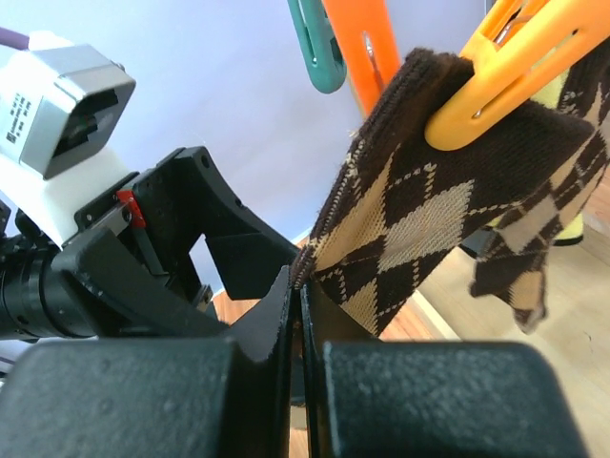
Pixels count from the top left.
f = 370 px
[request] between pixel (427, 163) and pixel (437, 36) which is further from camera
[reply] Pixel (437, 36)
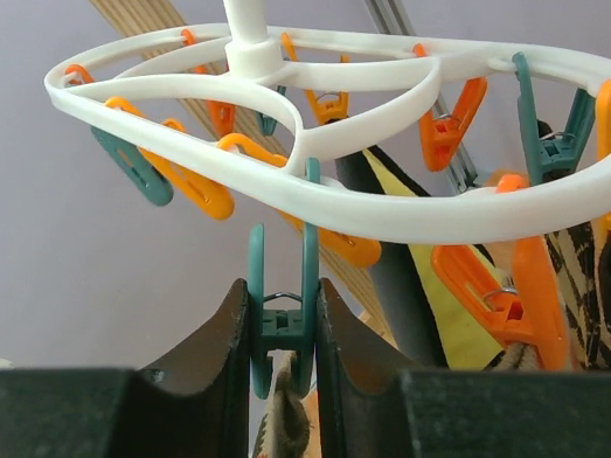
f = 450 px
[request] between pixel (334, 4) and pixel (485, 452) which is further from camera
[reply] Pixel (334, 4)
